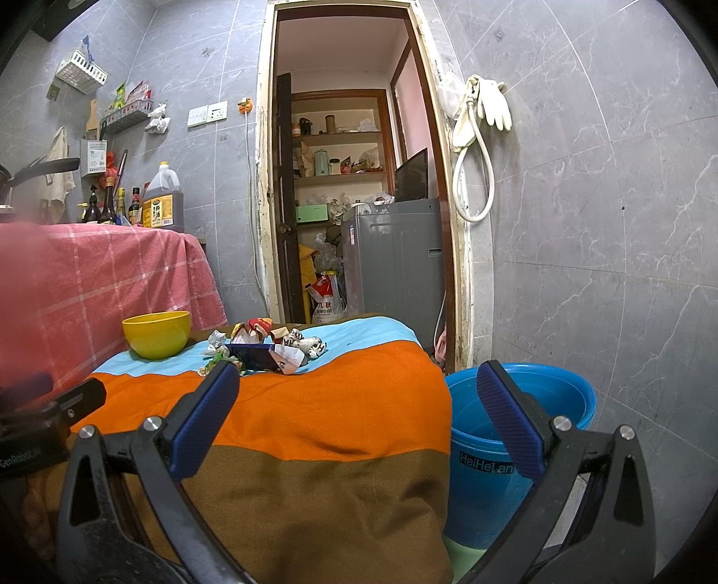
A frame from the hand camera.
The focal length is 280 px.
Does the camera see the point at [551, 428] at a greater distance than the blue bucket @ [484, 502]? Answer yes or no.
No.
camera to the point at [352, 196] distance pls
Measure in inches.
That's 86.3 inches.
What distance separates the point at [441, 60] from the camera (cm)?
The camera is 85.9 centimeters from the point at [441, 60].
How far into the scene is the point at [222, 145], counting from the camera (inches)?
Looks like 32.8 inches.
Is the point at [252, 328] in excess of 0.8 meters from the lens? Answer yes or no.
No.
